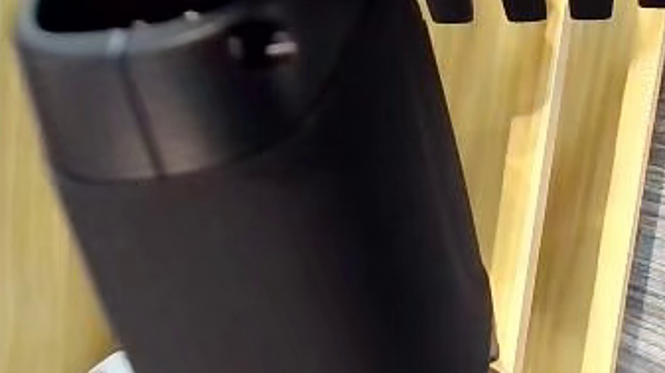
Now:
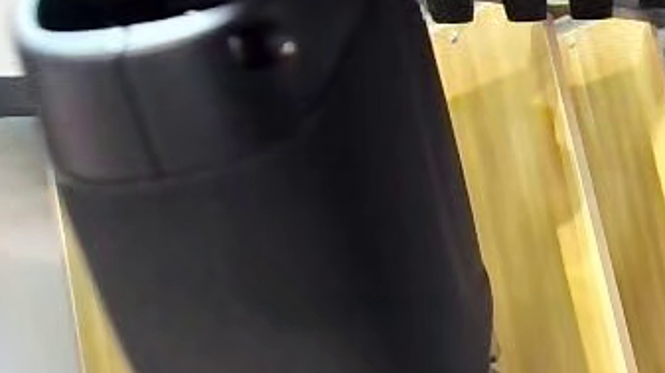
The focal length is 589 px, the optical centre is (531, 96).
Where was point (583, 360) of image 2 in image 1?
[491, 240]
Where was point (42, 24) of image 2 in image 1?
on the gripper
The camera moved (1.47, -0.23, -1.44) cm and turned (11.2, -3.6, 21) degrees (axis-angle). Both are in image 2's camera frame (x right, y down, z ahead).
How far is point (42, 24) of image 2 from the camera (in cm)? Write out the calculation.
Match in image 1: it moves with the camera, so can't triangulate
Depth: about 4.5 cm
